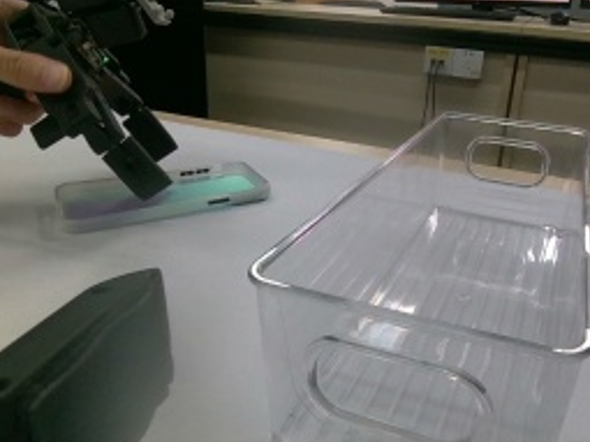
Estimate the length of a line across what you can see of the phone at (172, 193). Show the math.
True size ~ 14.6 cm
Opposite edges: (55, 210), (263, 180)
Size in pixels = sqrt((263 - 55)**2 + (210 - 180)**2) = 210 px
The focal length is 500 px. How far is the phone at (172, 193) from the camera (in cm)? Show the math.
Depth = focal length * true size / size in pixels = 500 * 14.6 / 210 = 34.8 cm
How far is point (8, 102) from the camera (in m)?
0.313
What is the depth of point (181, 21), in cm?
132.7
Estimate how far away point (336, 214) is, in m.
0.206
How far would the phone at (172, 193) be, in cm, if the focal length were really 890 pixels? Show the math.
Depth = focal length * true size / size in pixels = 890 * 14.6 / 210 = 61.9 cm
